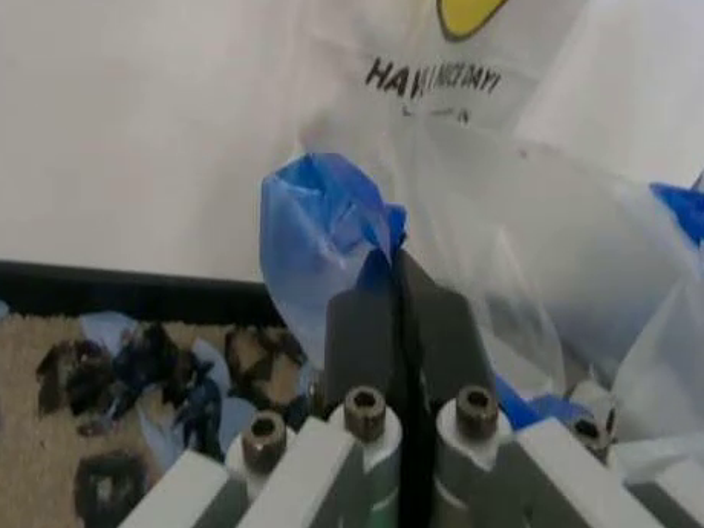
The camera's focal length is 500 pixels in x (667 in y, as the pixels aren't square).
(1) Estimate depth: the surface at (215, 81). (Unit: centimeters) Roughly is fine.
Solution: About 42 cm
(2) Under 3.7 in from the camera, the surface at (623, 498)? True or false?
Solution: True
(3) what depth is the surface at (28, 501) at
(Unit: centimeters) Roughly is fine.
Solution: About 40 cm
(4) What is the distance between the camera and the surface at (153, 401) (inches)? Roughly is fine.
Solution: About 19 in
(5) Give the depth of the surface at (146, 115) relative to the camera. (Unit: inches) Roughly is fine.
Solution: About 16 in
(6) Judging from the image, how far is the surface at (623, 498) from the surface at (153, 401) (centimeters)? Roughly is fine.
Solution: About 49 cm
